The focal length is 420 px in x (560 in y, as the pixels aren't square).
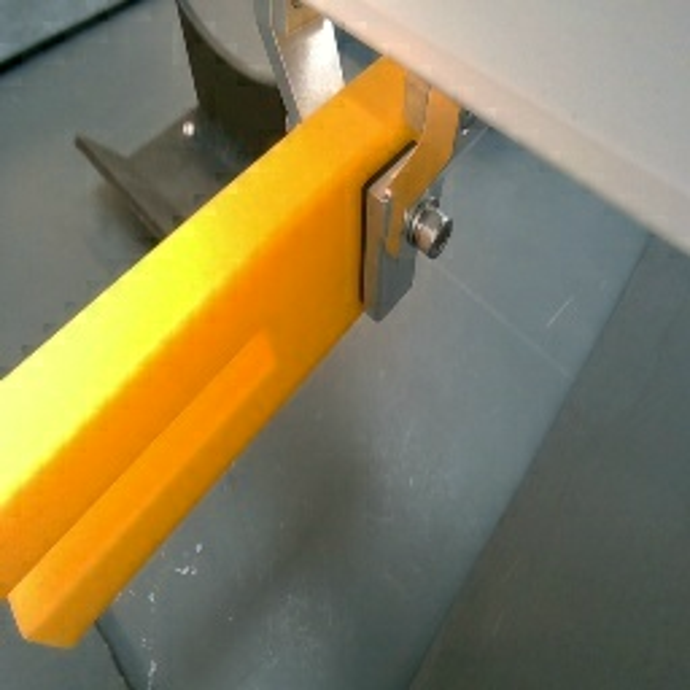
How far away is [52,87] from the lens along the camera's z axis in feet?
1.230

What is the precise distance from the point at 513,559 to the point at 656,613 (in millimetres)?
56

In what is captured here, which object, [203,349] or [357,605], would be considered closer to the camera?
[203,349]

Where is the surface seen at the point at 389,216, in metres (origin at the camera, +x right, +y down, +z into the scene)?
(0.016, -0.030, 0.130)

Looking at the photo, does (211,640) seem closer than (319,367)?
Yes

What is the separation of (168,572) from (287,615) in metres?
0.062

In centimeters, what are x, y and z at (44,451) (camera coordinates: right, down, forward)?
(-6.4, 1.7, 9.0)

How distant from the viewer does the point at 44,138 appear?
0.346 metres

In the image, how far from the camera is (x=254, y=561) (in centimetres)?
21.1

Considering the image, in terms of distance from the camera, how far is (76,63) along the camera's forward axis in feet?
1.280

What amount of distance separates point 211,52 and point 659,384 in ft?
1.046

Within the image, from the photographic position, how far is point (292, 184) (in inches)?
4.69

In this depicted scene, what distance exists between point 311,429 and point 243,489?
0.145 feet

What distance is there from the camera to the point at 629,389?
0.217 metres

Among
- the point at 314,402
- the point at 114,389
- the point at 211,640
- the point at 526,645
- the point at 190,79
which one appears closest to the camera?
the point at 114,389

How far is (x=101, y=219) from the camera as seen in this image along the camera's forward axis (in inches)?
12.13

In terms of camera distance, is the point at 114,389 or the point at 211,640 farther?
the point at 211,640

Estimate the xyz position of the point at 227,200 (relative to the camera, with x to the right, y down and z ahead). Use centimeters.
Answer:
(-3.1, -3.0, 11.7)

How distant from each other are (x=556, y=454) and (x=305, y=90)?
180mm

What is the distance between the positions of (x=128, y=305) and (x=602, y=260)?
30.8 cm

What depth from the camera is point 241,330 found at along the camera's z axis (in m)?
0.118

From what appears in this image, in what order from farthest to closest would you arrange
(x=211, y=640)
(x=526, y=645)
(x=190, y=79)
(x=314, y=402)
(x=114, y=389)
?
1. (x=190, y=79)
2. (x=314, y=402)
3. (x=211, y=640)
4. (x=526, y=645)
5. (x=114, y=389)

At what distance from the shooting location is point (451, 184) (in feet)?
1.069
